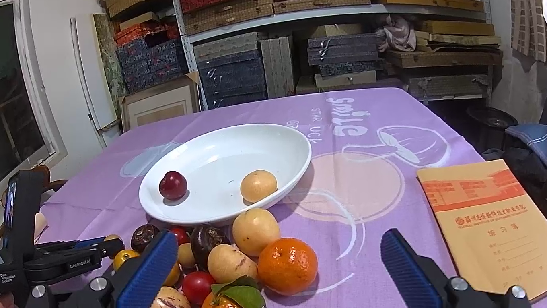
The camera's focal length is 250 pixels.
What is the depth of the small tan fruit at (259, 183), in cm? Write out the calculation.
True span ≈ 4.4 cm
Edges: (241, 193), (274, 176)
Span in the image = √((274 - 241)² + (193 - 176)²) = 37 px
Depth = focal length × true span / span in the image = 250 × 4.4 / 37 = 29.7 cm
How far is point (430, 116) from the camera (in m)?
0.45
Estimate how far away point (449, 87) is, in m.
1.10
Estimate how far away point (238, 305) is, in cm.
15.0
